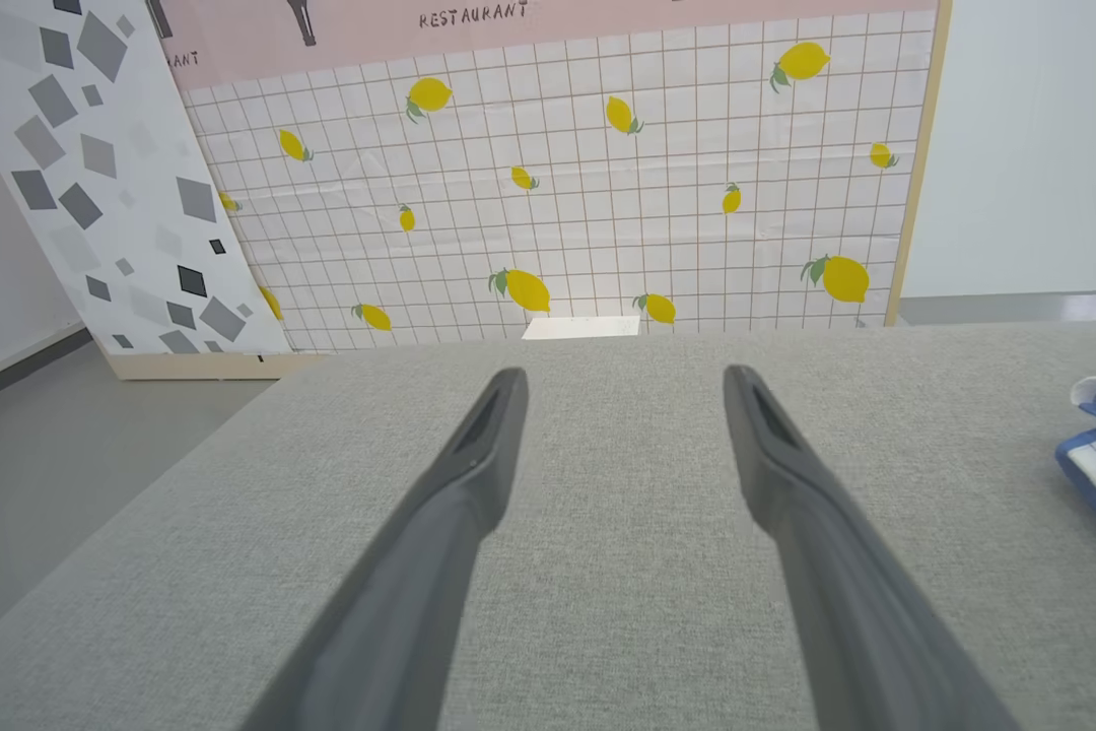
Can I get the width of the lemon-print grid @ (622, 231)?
Around 46.9 centimetres
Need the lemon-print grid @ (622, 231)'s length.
Around 126.1 centimetres
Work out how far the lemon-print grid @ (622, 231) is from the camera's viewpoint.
Around 91.3 centimetres
